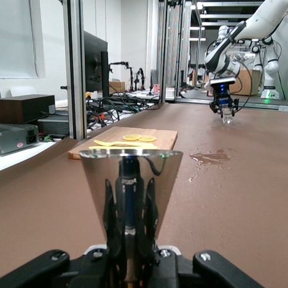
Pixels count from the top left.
Along the camera's viewing axis, the spot at x=184, y=141 is 77.3 centimetres out.
Along the camera's viewing axis, the board @ x=127, y=141 is 69.4 centimetres out.
Seen from the camera, the shiny conical metal cup @ x=131, y=184 lies at a depth of 9.8 centimetres.
Measured in 3D, the distance from the board @ x=127, y=141 to the spot at x=89, y=174 is 59.0 centimetres.
